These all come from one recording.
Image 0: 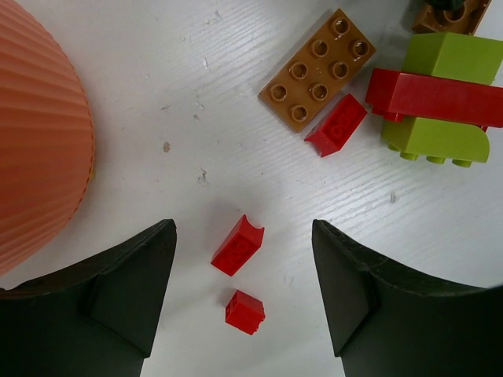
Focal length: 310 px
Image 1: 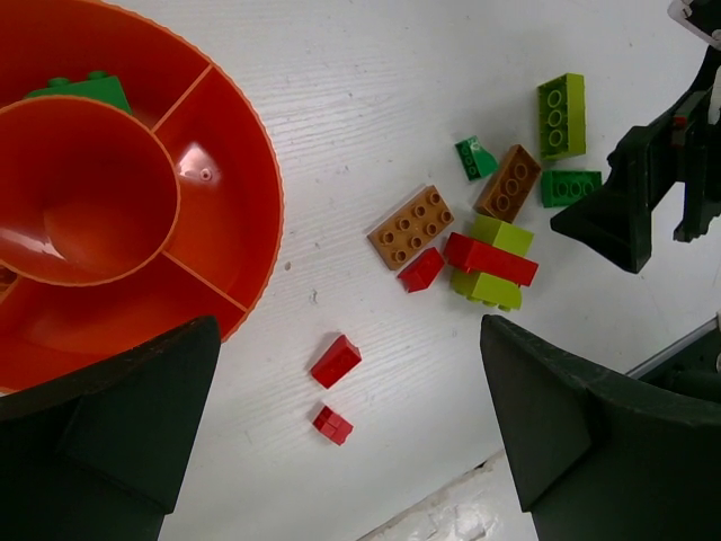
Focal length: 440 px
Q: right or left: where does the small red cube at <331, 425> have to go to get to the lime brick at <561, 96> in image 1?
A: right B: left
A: A
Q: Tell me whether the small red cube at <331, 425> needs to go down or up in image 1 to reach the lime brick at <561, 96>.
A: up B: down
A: A
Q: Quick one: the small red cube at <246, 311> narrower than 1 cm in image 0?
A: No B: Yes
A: A
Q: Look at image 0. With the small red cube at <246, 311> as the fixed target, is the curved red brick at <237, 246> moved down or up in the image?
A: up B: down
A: B
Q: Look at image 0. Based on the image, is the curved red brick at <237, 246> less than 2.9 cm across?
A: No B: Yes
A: B
